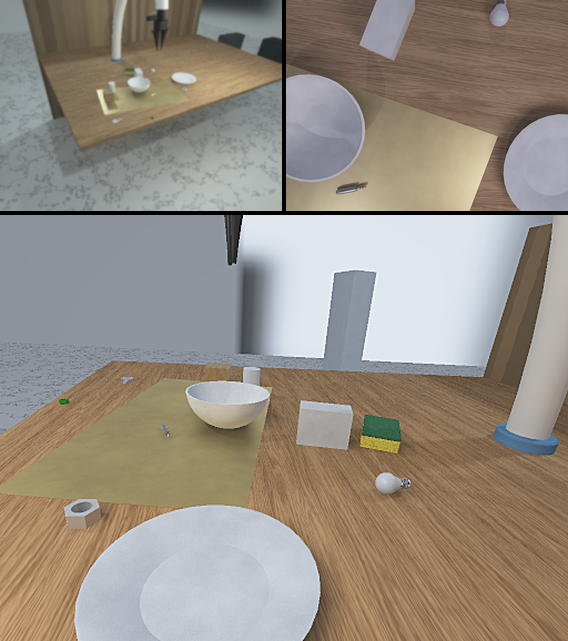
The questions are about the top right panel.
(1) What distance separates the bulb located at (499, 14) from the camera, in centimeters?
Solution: 34.2 centimeters
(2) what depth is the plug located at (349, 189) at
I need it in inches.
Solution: 14.7 inches
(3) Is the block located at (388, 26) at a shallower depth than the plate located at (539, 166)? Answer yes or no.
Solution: Yes
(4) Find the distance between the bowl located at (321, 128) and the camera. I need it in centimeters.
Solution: 36.6 centimeters
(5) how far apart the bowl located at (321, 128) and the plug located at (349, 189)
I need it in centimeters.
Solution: 9.5 centimeters
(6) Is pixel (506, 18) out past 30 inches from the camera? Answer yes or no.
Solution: No
